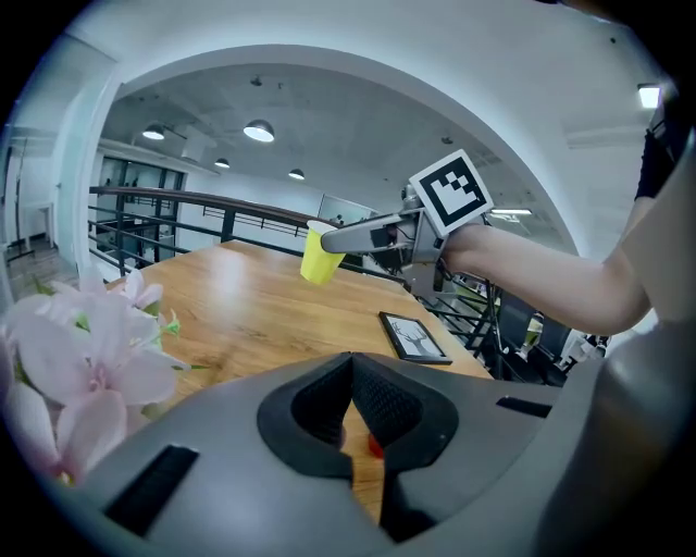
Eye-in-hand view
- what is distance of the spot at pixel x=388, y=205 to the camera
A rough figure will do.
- around 582 centimetres
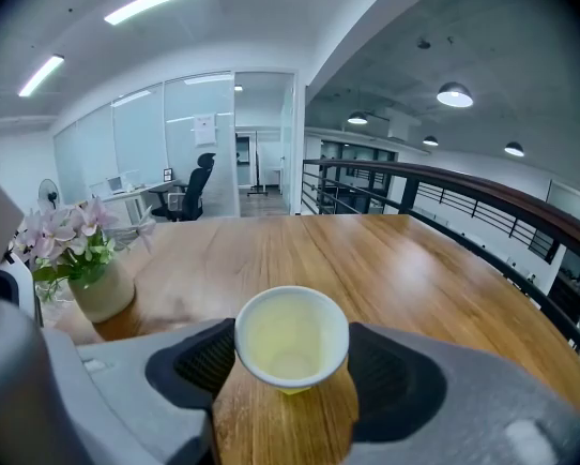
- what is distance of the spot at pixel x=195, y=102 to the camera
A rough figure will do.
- around 194 centimetres
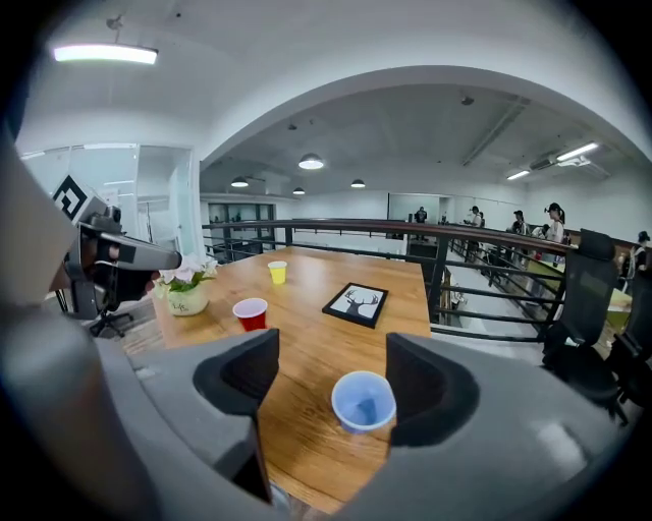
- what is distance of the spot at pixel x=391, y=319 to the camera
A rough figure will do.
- around 40 centimetres
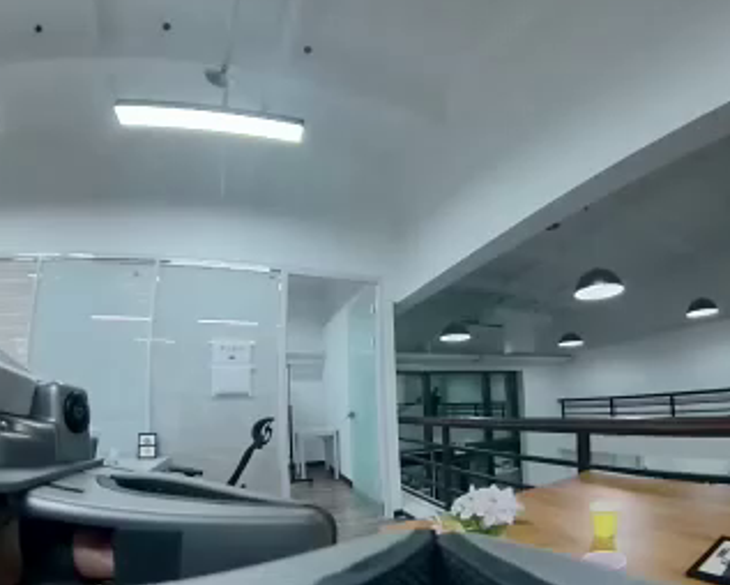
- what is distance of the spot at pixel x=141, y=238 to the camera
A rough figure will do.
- around 306 centimetres
